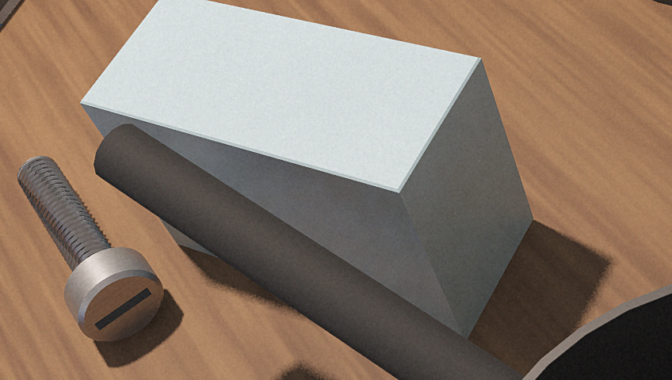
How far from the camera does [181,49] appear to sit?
0.509 m

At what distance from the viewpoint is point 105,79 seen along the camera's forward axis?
1.679 feet

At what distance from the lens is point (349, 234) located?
48.0cm

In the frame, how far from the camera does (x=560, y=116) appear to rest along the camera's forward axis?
1.834ft

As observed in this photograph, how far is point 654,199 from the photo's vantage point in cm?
51.9

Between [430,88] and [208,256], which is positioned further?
[208,256]

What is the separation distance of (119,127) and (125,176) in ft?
0.063

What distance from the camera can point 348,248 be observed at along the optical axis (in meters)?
0.491

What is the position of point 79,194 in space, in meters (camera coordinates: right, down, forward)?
(-0.120, 0.002, 0.619)

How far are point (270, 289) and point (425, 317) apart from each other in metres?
0.052

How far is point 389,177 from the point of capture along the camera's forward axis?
437 millimetres

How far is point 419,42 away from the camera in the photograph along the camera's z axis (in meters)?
0.612

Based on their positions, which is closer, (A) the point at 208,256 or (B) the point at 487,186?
(B) the point at 487,186

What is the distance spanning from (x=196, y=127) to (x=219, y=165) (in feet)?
0.060

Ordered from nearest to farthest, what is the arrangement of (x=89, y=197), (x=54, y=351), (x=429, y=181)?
(x=429, y=181), (x=54, y=351), (x=89, y=197)

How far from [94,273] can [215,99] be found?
9.8 centimetres

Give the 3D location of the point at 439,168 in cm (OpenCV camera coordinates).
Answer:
(3.5, -0.7, 45.2)

